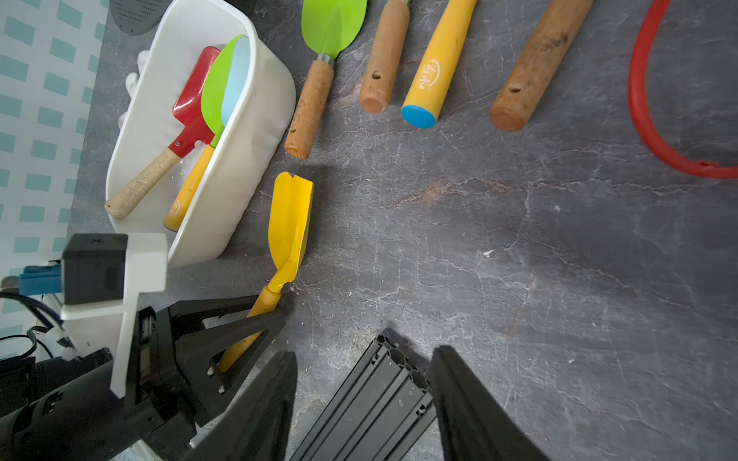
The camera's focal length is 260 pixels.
Prompt: Moving the center of a region of interest from the green shovel at (331, 18) over to the red shovel at (121, 204), is the horizontal move to the left or right?
Response: left

Prompt: Imagine wiping the image blank with a sideways stroke beginning at the right border. Does the white storage box at (198, 24) vanish ahead of the centre point?
Response: no

Prompt: A list of the two items meant to run from left to right was accidentally written right to left. Which item heads that mistaken list, the green shovel at (331, 18) or the red shovel at (121, 204)?
Response: the green shovel

